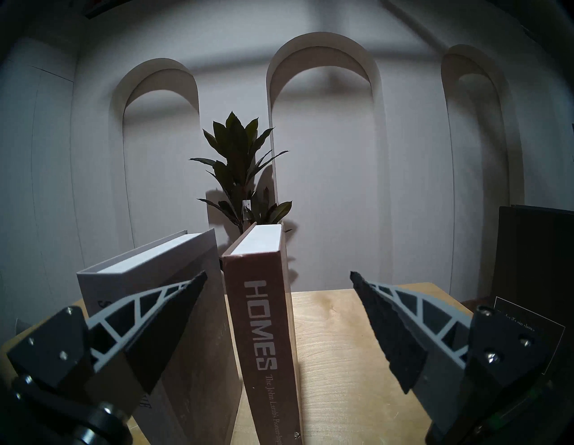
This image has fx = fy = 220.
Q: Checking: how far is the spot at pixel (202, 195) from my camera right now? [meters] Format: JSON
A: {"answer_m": 1.70}
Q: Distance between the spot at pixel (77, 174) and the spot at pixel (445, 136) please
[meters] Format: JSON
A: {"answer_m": 2.88}
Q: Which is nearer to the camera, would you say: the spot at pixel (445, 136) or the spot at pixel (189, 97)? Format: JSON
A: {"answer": "spot at pixel (445, 136)"}
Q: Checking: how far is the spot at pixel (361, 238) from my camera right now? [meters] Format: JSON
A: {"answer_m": 1.69}
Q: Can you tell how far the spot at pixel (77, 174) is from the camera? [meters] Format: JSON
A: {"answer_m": 1.55}
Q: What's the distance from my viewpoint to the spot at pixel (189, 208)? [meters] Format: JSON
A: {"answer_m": 1.72}
